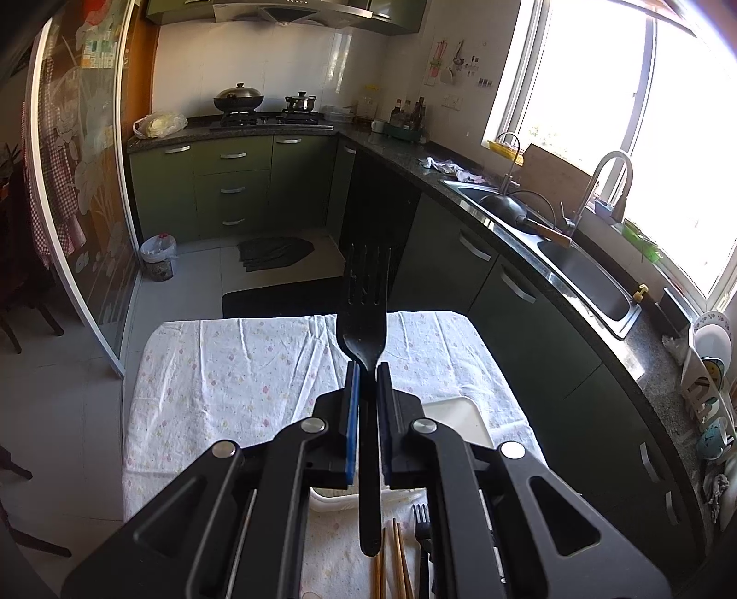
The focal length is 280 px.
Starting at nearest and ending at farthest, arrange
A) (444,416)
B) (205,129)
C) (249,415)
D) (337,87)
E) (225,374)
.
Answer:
(444,416) → (249,415) → (225,374) → (205,129) → (337,87)

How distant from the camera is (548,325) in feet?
1.965

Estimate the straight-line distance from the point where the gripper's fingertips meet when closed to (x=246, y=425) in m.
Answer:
0.265

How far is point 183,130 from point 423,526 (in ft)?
6.428

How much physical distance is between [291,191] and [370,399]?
5.842ft

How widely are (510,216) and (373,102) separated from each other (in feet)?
5.386

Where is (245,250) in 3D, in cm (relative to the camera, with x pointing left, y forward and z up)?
(79.3, 173.1, 33.8)

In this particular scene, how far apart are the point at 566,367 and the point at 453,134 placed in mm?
1442

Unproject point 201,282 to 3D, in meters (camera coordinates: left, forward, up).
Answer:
(0.961, 1.450, 0.117)

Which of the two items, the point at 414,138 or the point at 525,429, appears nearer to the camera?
the point at 525,429

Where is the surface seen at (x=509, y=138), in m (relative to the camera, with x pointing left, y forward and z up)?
(-0.779, 1.208, 0.891)

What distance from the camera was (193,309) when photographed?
130.1 cm

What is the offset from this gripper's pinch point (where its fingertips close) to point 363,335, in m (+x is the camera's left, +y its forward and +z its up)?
(0.001, 0.002, 0.019)

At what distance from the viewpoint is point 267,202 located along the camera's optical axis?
164.5 cm

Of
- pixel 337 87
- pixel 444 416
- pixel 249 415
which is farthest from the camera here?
pixel 337 87

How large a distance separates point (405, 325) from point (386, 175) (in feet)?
2.900

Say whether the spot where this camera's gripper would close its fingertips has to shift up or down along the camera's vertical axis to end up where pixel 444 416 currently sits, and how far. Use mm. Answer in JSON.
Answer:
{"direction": "down", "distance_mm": 59}

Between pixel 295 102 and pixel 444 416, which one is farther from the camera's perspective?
pixel 295 102

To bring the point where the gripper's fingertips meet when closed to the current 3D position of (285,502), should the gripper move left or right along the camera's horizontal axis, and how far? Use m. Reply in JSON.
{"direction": "left", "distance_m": 0.018}

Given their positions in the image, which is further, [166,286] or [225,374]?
[166,286]

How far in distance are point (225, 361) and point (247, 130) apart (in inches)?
56.65

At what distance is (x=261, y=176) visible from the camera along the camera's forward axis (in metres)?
1.497

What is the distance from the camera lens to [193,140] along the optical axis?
44.99 inches

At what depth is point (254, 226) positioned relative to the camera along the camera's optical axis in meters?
1.718

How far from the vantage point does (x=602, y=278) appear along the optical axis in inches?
29.50

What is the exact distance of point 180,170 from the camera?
1.219 metres

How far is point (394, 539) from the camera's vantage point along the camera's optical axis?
0.778 ft
